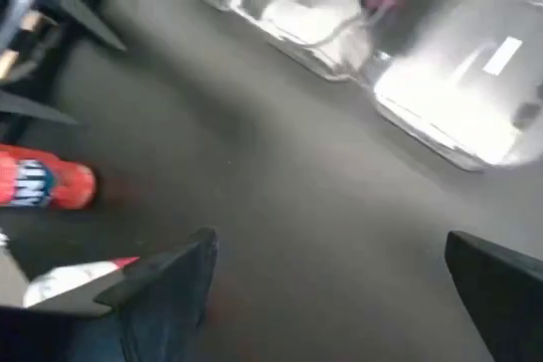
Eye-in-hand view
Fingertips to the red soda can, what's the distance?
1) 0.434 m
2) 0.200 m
1)
